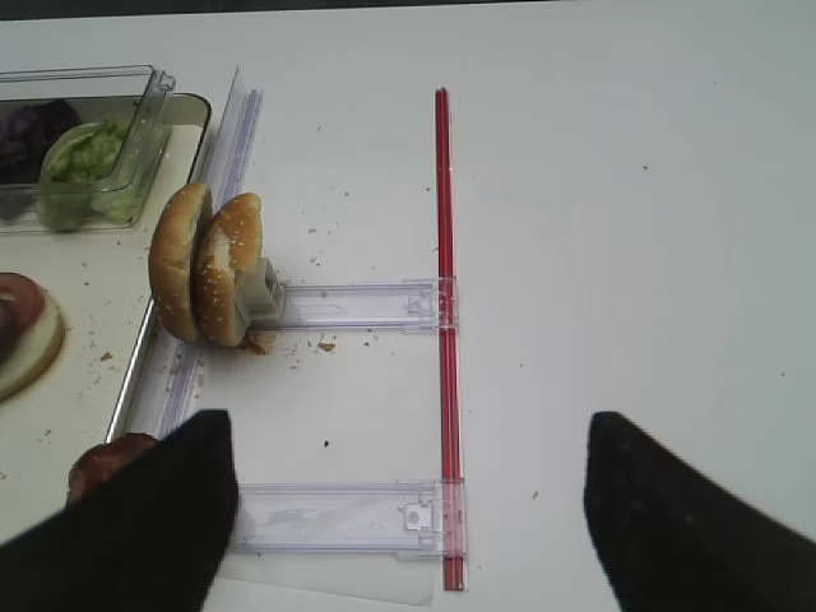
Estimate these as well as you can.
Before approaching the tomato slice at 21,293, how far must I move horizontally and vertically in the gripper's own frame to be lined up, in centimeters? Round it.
To center the tomato slice at 21,293 on the tool axis, the gripper moves 25 centimeters to the left and 8 centimeters down.
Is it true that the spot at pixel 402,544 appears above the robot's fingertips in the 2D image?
No.
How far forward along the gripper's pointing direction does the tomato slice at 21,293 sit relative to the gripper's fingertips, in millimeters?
The remaining forward travel before the fingers are even with the tomato slice at 21,293 is 271 millimeters.
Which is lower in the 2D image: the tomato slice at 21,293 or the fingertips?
In the 2D image, the fingertips appear lower than the tomato slice at 21,293.
